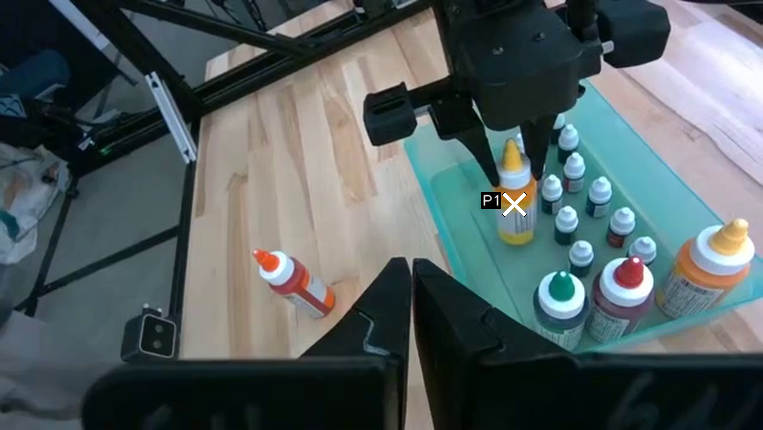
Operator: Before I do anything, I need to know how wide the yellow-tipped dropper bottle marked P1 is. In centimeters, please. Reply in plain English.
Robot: Maybe 3.4 cm.
